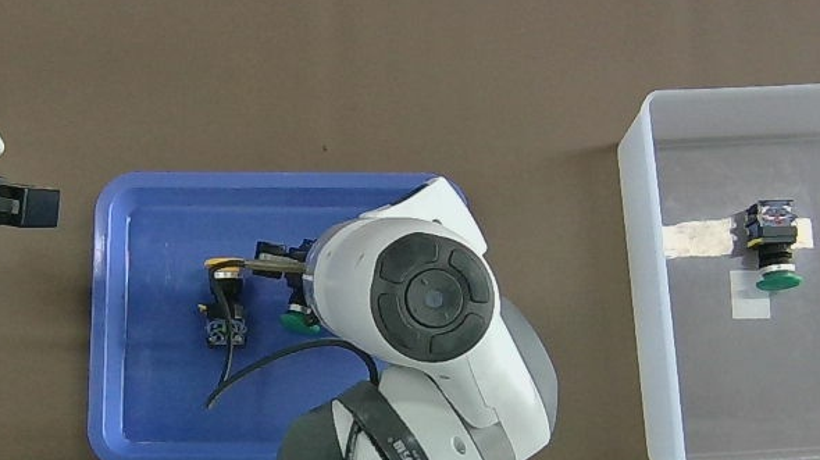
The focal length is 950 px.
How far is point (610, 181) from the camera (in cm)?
89.9
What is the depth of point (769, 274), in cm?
86.4
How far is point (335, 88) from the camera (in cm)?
91.6
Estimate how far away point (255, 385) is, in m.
0.868
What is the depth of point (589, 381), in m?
0.880
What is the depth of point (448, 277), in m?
0.523
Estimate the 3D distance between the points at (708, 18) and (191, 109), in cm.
51.0
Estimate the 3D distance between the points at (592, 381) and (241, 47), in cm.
46.1
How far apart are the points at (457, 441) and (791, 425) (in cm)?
46.0
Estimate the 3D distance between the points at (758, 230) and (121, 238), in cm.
58.2
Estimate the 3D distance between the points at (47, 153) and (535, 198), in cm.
46.2
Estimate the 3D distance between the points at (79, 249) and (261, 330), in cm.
18.6
